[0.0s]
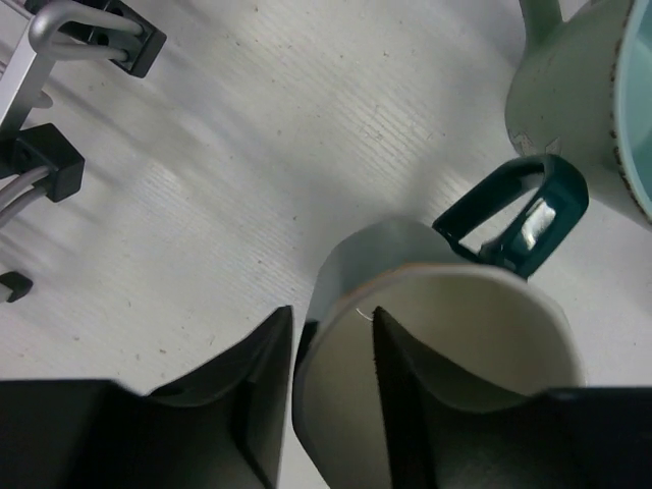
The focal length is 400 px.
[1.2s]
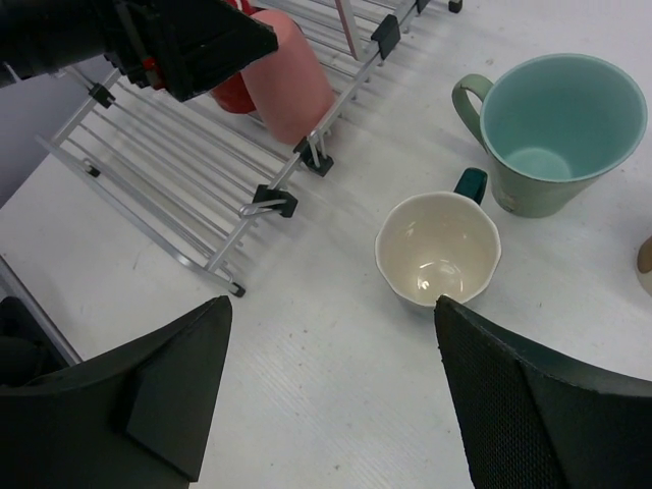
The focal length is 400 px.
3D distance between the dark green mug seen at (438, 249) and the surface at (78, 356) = 41.8 centimetres
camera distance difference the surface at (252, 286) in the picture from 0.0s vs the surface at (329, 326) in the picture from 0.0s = 11.0 centimetres
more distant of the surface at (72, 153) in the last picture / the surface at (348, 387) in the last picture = The surface at (72, 153) in the last picture
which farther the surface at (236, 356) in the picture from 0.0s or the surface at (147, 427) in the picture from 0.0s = The surface at (236, 356) in the picture from 0.0s
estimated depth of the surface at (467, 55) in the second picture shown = 44.6 centimetres
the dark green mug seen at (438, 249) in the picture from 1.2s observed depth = 33.3 centimetres
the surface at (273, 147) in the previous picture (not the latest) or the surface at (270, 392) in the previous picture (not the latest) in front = The surface at (270, 392) in the previous picture (not the latest)
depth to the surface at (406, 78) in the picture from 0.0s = 19.3 centimetres
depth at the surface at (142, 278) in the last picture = 46.4 centimetres
